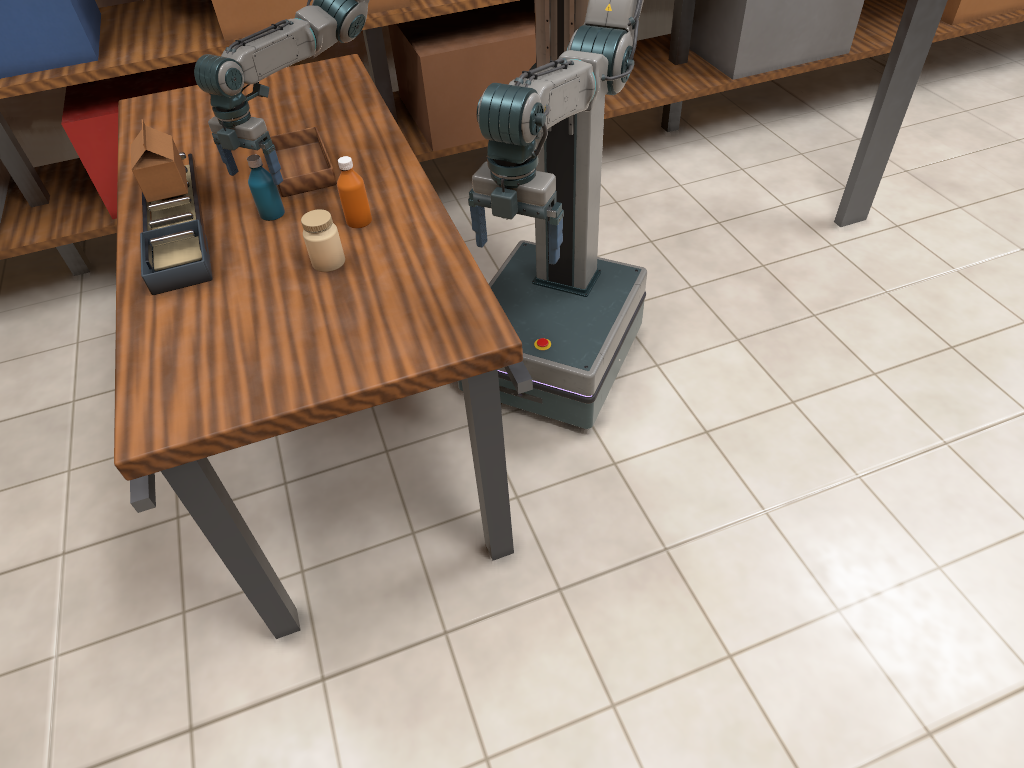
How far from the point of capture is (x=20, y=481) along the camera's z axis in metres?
2.106

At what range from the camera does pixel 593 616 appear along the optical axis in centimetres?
173.9

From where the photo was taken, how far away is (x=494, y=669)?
166.3 centimetres

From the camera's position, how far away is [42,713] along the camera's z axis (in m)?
1.644

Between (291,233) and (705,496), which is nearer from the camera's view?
(291,233)

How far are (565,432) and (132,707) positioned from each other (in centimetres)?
129.1

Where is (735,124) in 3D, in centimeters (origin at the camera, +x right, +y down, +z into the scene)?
(104.7, -121.5, 334.5)

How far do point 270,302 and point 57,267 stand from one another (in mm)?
1980

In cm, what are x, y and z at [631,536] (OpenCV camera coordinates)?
(31.5, 40.2, 188.4)

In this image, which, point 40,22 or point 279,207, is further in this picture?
point 40,22

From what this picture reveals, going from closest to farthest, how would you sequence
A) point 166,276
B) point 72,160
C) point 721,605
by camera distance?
1. point 166,276
2. point 721,605
3. point 72,160

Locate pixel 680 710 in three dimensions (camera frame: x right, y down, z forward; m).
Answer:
(0.373, 0.723, 1.582)

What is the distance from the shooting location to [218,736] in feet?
5.219

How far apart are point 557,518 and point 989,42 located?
148.41 inches

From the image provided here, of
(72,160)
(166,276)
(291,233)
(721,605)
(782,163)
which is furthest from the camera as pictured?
(782,163)

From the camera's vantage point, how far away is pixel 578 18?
160.0 centimetres

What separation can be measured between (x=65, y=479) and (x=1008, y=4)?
4.289 m

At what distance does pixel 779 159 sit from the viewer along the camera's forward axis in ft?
10.228

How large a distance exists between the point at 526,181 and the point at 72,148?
279.7 cm

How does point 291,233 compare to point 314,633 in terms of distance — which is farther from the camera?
point 314,633

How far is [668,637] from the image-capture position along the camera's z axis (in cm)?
169.5

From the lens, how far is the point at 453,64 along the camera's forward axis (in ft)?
8.183

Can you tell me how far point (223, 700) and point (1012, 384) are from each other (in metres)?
2.370
